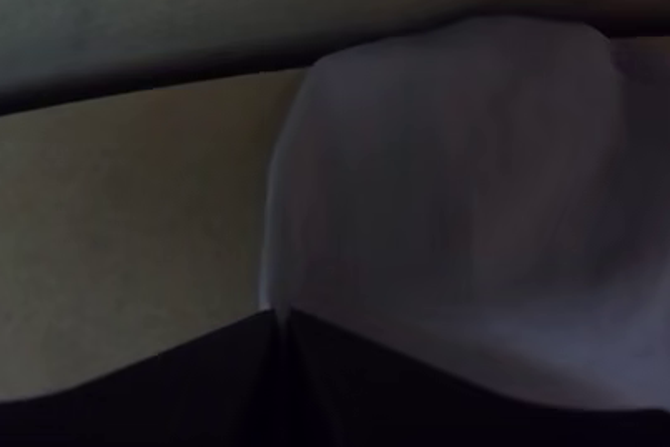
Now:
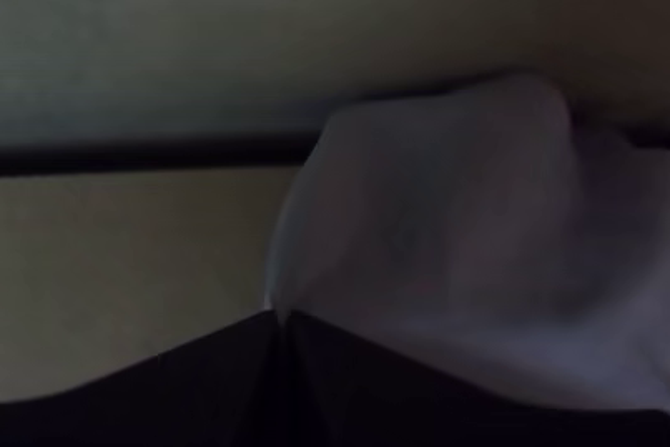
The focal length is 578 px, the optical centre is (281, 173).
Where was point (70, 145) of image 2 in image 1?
out of view
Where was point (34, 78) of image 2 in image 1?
out of view
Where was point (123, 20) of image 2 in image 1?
out of view
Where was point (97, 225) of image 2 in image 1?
out of view
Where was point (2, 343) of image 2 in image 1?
out of view
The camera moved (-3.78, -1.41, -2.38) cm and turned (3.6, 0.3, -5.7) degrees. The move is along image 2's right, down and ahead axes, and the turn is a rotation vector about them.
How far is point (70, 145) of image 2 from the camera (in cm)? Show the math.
Same point in image 1: out of view, so can't triangulate
Depth by eye: about 19.0 cm
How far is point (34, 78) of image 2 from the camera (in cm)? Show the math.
Same point in image 1: out of view, so can't triangulate
Depth by eye: about 15.7 cm
